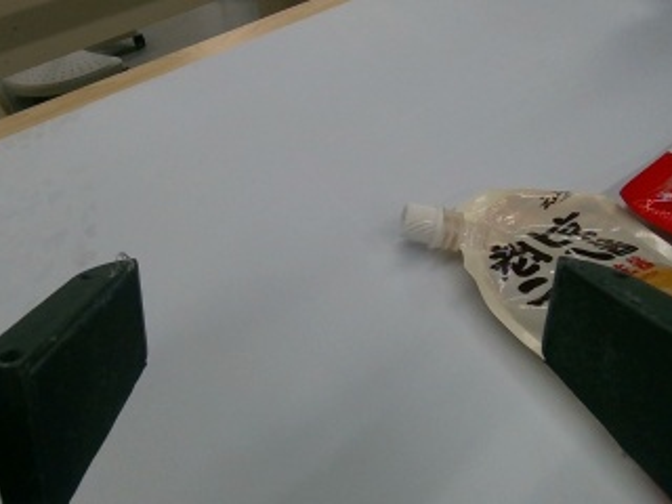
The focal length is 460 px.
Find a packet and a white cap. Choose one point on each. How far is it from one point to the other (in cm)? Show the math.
Packet: at (515, 229), depth ≈ 21.5 cm
White cap: at (431, 223), depth ≈ 20.7 cm
Gap in the image plane ≈ 4.3 cm
Depth gap = 21.5 − 20.7 = 0.8 cm
Total distance = √(gap in the image plane² + depth gap²) = √(4.3² + 0.8²) = 4.4 cm
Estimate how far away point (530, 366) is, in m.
0.175
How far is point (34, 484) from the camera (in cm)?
6.3
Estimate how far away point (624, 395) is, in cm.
7.5
